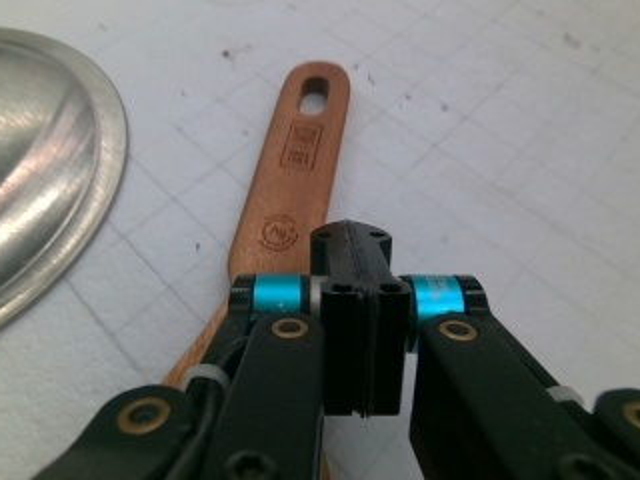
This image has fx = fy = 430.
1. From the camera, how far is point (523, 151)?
6.0 in.
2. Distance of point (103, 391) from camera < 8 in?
Yep.
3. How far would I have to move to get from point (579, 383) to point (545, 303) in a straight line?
0.9 in.
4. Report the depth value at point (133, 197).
5.3 in.
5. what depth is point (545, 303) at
4.8 in.
